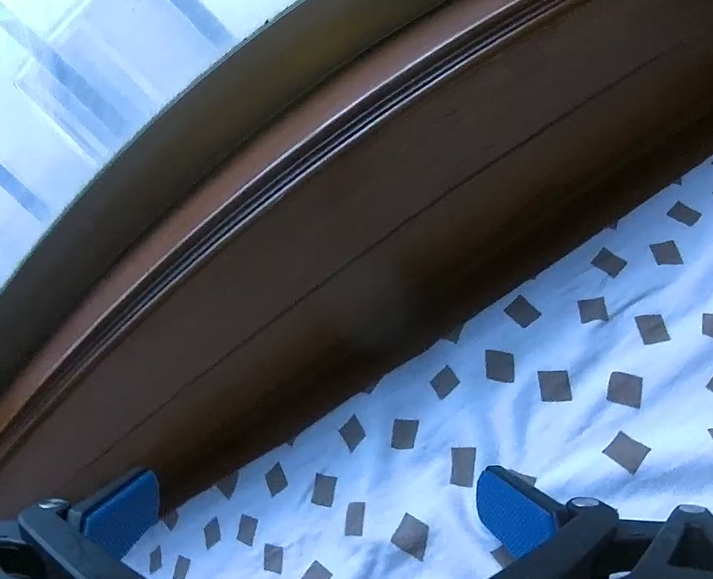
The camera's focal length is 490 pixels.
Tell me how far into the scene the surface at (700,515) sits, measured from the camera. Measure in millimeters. It's 77 millimeters away.
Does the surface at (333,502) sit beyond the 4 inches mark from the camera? Yes
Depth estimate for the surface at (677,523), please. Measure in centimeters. Depth: 7.6 centimeters.
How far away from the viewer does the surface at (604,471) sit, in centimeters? 15.0 centimeters from the camera.
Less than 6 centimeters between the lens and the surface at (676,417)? No
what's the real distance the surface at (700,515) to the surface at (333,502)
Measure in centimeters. Best guess: 17.1 centimeters.
